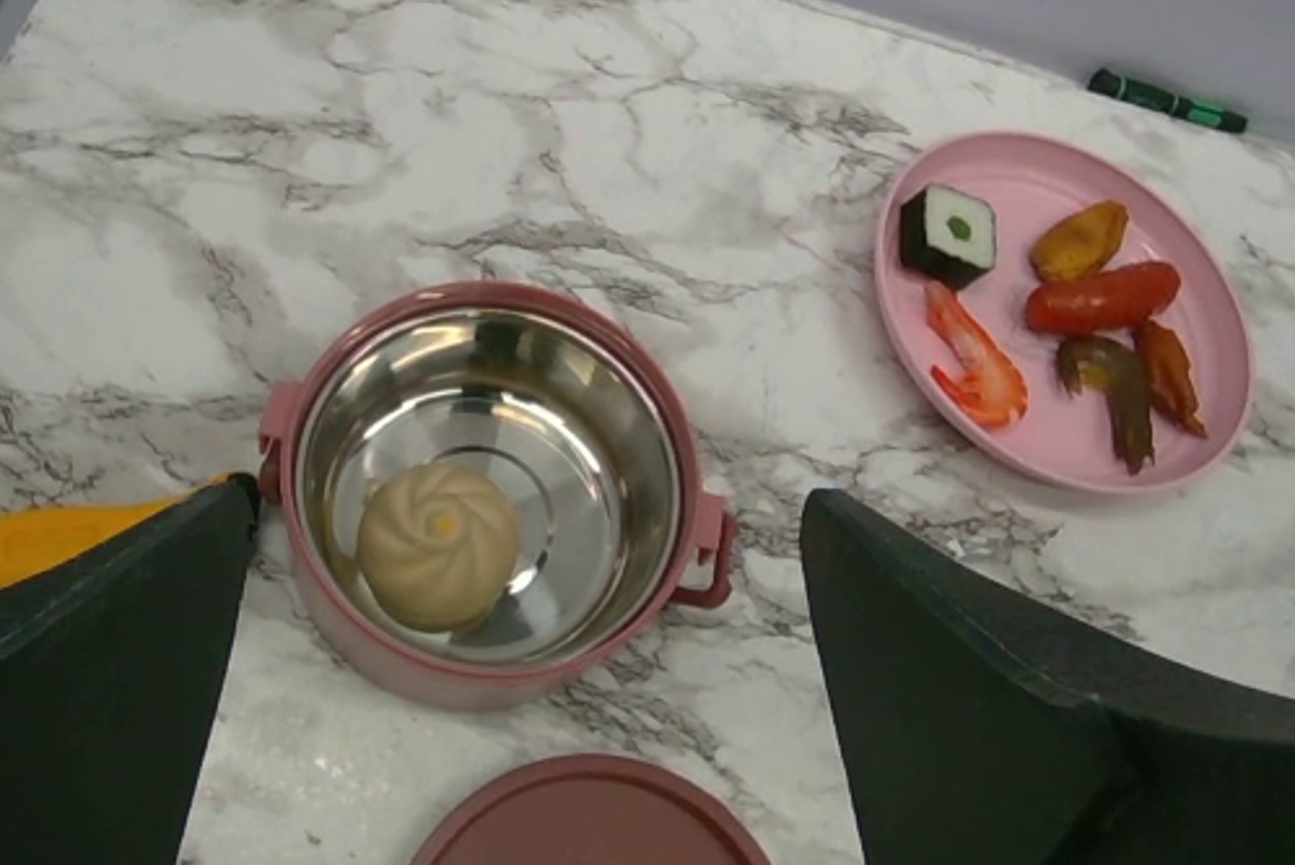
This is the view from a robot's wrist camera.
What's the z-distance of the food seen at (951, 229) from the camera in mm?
486
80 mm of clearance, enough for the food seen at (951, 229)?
yes
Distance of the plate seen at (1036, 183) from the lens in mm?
541
